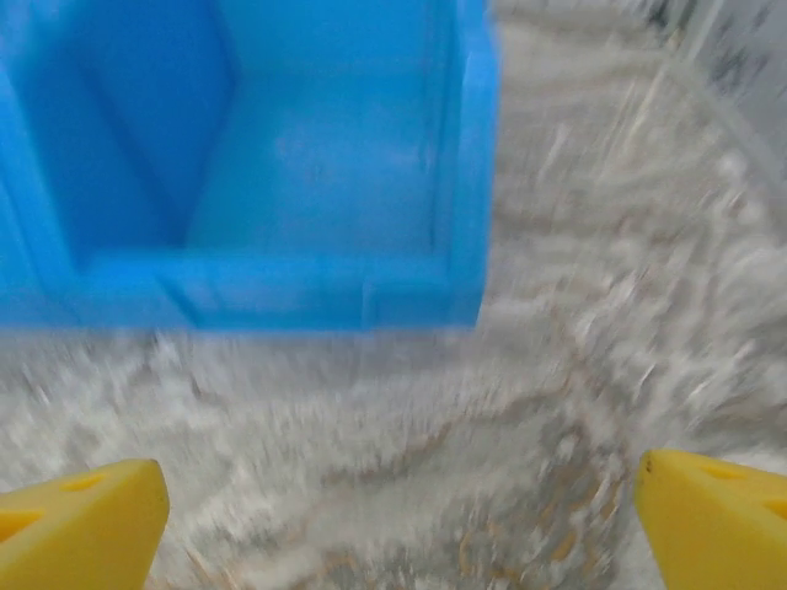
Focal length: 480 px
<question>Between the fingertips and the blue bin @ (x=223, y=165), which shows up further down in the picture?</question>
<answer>The fingertips are further down in the picture.</answer>
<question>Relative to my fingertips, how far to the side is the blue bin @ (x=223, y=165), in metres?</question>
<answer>Looks like 0.100 m left.</answer>
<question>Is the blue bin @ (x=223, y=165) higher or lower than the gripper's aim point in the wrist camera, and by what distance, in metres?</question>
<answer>Jog 0.022 m up.</answer>
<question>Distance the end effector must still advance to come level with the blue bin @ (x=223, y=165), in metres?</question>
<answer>Roughly 0.213 m ahead of the tips.</answer>
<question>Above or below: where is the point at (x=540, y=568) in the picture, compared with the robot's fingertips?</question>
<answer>In the picture, the point at (x=540, y=568) is below the robot's fingertips.</answer>
